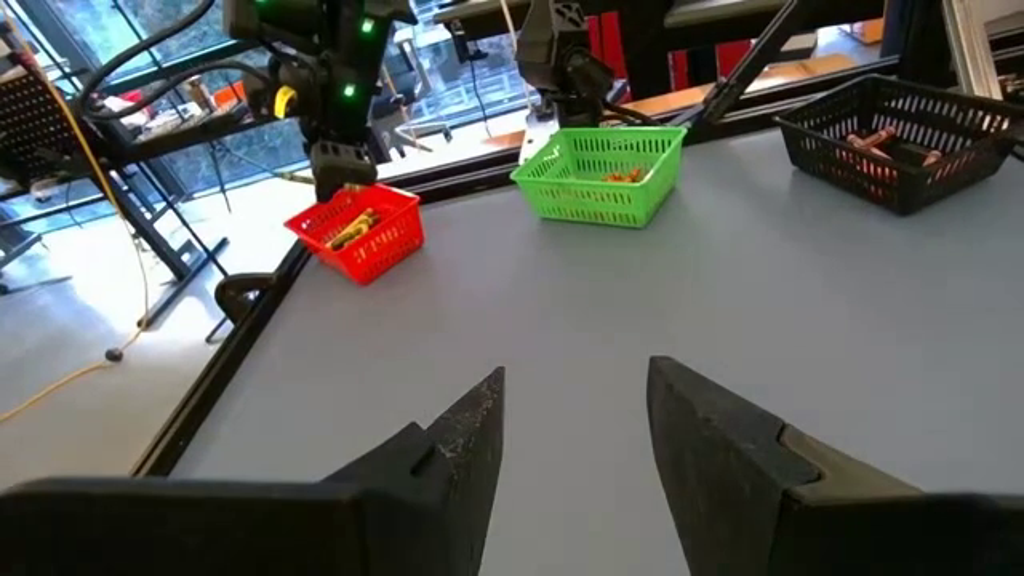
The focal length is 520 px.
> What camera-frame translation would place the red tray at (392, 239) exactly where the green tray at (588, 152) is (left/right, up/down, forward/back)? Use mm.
Right by 217 mm; up by 102 mm; forward by 29 mm.
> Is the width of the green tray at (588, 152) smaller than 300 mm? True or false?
True.
